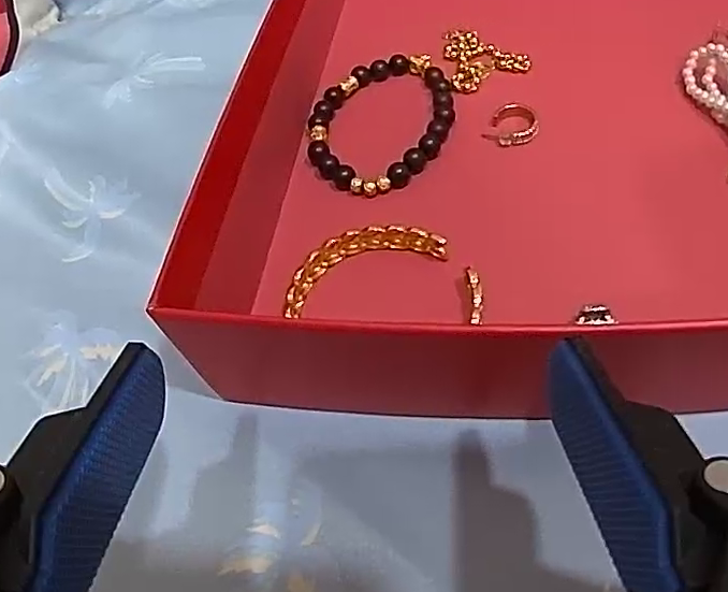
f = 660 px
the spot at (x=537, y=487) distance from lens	154 millimetres
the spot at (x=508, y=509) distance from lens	152 millimetres
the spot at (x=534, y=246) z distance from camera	198 millimetres
